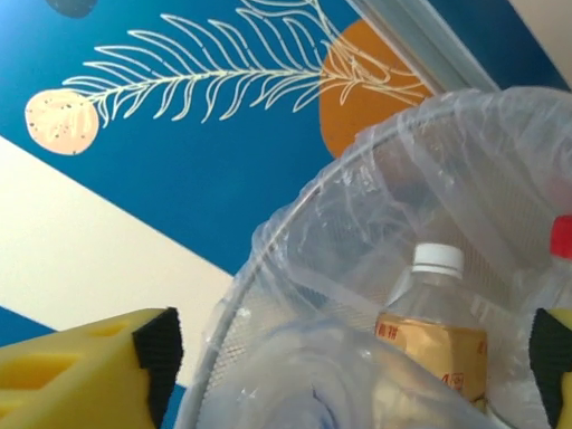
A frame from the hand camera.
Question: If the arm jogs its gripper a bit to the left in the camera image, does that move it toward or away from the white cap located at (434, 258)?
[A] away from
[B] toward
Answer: A

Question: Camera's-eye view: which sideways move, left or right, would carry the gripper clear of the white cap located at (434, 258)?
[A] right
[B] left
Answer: B

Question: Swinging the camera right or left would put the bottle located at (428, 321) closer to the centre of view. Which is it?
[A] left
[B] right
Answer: B

